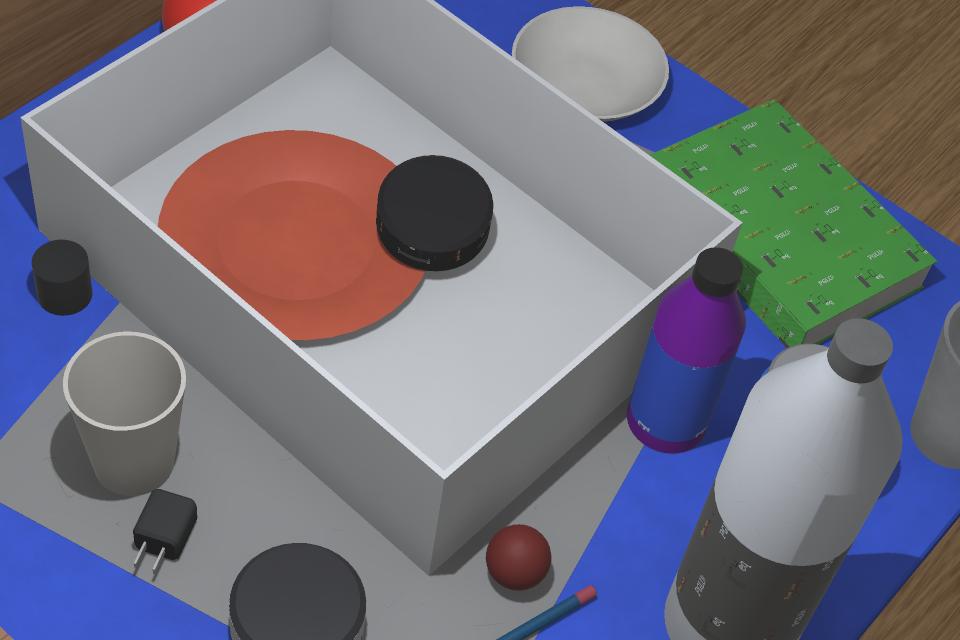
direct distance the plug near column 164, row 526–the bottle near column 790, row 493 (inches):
16
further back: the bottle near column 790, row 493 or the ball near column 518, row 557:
ball
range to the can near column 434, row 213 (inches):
48
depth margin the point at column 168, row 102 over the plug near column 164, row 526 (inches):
7
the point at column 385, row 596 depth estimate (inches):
43
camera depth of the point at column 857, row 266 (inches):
50
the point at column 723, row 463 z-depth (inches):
38
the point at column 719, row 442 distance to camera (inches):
47
